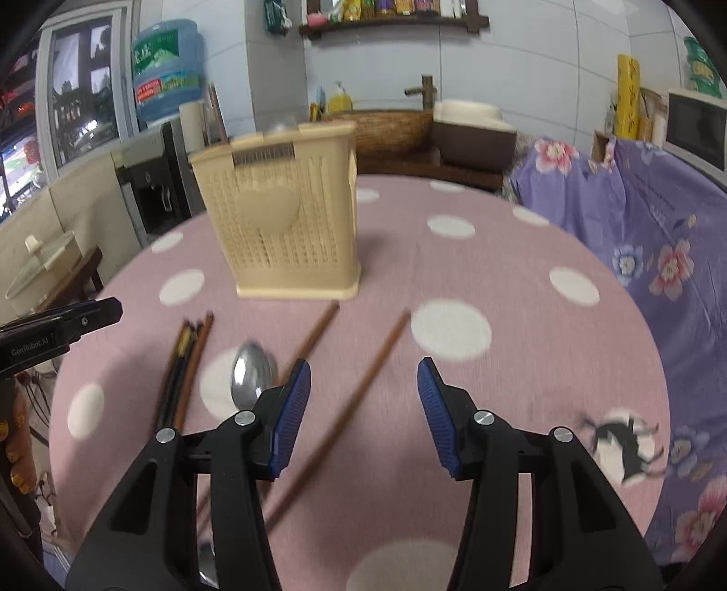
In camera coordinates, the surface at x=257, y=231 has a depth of 23.0cm.
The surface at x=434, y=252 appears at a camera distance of 32.7cm.
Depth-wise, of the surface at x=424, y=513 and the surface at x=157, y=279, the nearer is the surface at x=424, y=513.
